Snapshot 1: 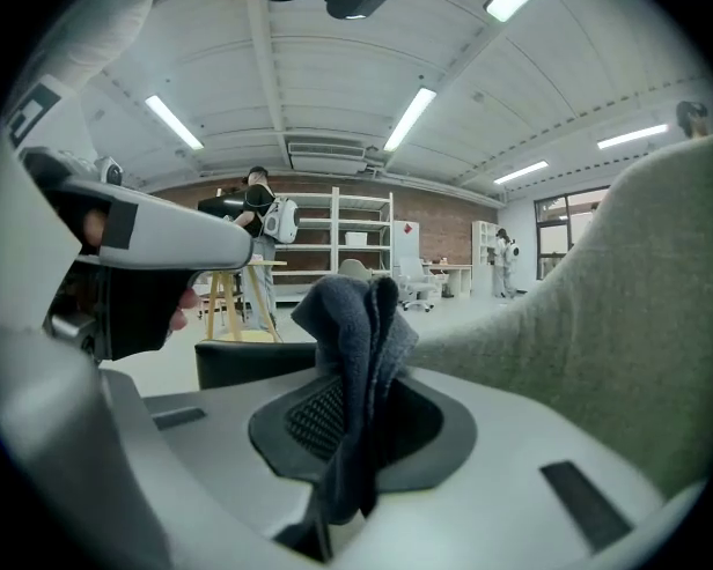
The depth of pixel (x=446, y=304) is 2.90 m.
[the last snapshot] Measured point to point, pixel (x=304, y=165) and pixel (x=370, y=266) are 2.33 m apart.
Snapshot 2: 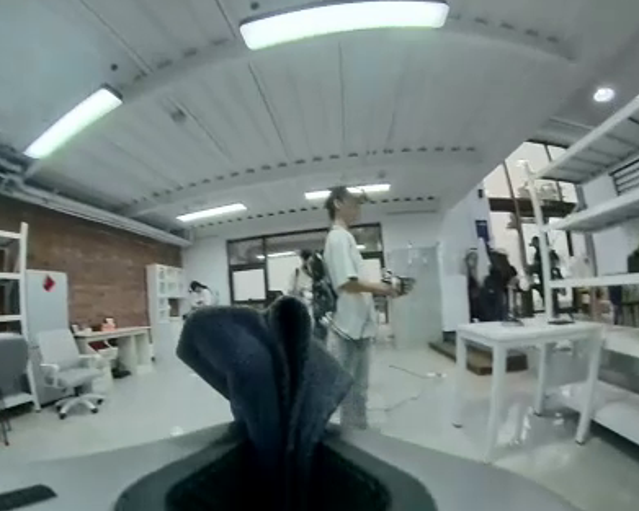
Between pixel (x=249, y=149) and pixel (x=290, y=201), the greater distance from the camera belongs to pixel (x=290, y=201).
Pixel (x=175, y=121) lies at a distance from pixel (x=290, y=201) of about 2.68 m.
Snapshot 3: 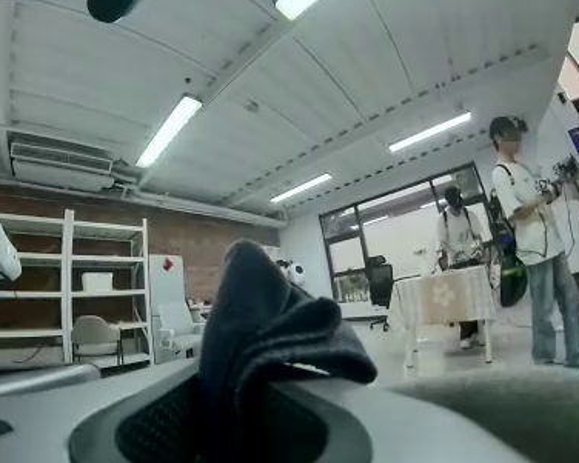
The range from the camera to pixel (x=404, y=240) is 4.61 m.
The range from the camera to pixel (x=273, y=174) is 4.06 m.
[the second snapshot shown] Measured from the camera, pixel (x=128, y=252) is 3.73 m away.
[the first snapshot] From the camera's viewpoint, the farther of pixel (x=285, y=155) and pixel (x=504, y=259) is pixel (x=504, y=259).
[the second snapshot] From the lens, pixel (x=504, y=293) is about 4.38 m away.
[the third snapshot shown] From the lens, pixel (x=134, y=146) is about 2.50 m away.
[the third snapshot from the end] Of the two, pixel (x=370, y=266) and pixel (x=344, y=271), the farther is pixel (x=370, y=266).
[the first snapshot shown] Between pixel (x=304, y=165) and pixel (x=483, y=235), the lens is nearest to pixel (x=304, y=165).
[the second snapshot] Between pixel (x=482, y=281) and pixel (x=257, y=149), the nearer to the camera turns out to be pixel (x=257, y=149).
